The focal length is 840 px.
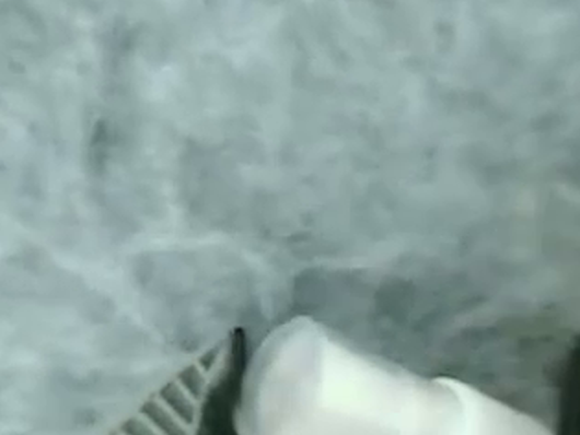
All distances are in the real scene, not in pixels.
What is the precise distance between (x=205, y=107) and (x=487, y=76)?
3.9 cm

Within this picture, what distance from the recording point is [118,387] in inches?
5.42

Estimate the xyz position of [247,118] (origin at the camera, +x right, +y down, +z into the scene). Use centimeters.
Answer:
(-0.6, -1.4, 11.8)

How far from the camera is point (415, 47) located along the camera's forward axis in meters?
0.110

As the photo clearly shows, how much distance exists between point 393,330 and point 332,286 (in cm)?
1.2

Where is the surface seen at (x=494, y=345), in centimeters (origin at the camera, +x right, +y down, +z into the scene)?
(3.1, 2.0, 12.6)

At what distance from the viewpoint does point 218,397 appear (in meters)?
0.112

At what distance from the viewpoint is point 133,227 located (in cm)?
12.7

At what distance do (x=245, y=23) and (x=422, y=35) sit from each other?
2.3cm

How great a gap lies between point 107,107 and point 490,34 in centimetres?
5.3

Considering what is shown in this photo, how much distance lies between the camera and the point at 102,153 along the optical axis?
122 millimetres

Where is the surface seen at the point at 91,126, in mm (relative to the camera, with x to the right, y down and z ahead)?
(-28, -13, 121)

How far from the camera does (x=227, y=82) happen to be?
0.116 meters

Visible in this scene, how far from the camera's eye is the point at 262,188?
122mm

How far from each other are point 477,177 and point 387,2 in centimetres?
2.7

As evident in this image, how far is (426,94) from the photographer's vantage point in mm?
113

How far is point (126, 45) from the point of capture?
11.6 cm
